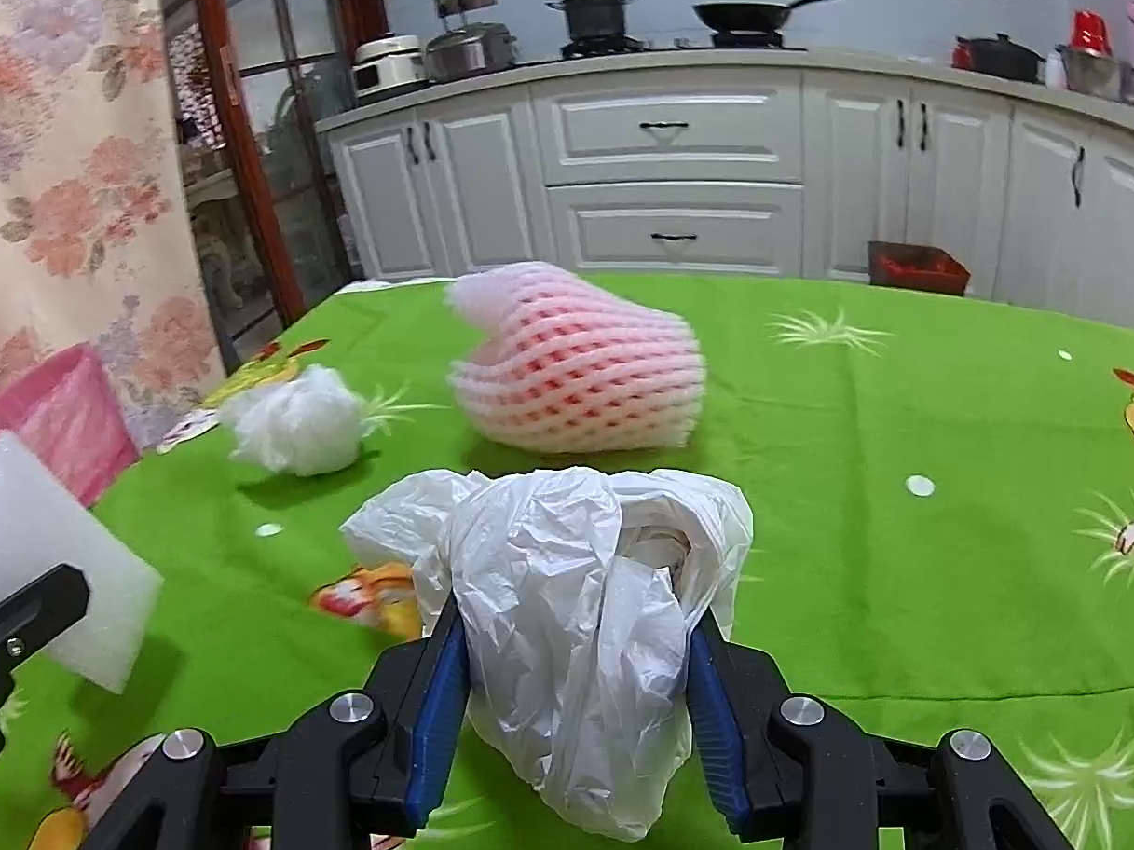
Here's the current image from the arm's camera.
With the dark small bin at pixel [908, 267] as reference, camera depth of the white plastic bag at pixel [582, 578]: closer.
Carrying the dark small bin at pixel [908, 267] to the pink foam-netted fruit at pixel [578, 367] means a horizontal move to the left in the frame.
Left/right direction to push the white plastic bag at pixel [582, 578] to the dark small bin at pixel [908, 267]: right.
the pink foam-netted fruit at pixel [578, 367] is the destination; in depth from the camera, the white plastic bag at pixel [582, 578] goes farther
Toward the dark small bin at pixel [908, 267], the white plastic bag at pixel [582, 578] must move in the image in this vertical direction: up.
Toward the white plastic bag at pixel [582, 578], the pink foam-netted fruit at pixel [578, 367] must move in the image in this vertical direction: down.
